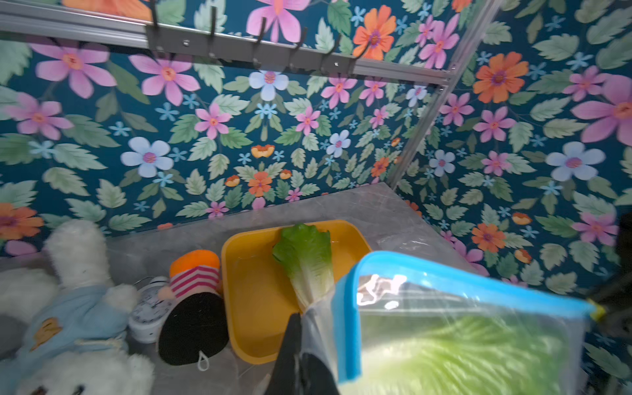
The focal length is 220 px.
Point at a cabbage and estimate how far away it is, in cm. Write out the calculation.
Position in the image: (301, 251)
Edges: (286, 273), (331, 251)
Span in pixels = √((331 − 286)² + (273 − 251)²) = 50 px
Physical span ≈ 11.0 cm
Depth = focal length × physical span / span in pixels = 220 × 11.0 / 50 = 48.4 cm
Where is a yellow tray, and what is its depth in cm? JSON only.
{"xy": [260, 298], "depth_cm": 47.9}
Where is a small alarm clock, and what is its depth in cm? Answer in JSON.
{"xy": [150, 313], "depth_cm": 38.2}
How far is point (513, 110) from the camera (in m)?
0.585
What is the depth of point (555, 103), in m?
0.521
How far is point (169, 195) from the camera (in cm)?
52.6
